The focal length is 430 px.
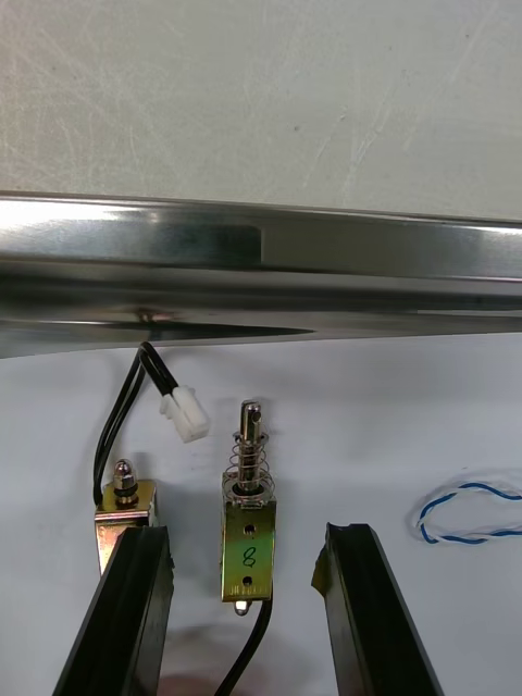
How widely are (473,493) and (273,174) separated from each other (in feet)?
0.372

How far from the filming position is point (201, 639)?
131mm

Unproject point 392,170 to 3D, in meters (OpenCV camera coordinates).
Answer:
(0.037, -0.044, 0.112)

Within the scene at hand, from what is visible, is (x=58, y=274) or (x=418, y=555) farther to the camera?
(x=418, y=555)

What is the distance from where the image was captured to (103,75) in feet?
0.329

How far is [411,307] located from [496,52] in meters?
0.070

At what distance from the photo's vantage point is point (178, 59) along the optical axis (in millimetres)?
101

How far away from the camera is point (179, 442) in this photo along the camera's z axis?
118 millimetres

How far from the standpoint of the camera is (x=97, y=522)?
10.5 cm

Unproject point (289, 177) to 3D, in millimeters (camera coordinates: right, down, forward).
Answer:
(10, -41, 109)

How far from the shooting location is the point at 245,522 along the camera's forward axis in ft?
0.358

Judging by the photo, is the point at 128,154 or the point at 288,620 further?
the point at 288,620

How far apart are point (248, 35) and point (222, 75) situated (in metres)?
0.011

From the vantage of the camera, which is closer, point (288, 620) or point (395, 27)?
point (395, 27)

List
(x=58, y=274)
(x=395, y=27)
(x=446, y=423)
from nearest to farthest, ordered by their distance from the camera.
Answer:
1. (x=58, y=274)
2. (x=395, y=27)
3. (x=446, y=423)

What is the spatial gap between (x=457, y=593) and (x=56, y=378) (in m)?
0.143

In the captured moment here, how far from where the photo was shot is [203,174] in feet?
0.351

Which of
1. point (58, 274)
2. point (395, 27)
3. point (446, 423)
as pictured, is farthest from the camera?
point (446, 423)

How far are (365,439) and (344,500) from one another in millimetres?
20

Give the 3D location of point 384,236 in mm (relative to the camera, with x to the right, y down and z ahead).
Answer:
(26, -19, 82)

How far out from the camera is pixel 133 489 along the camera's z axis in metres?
0.110

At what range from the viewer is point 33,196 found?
2.97 inches

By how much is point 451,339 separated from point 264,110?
81 mm
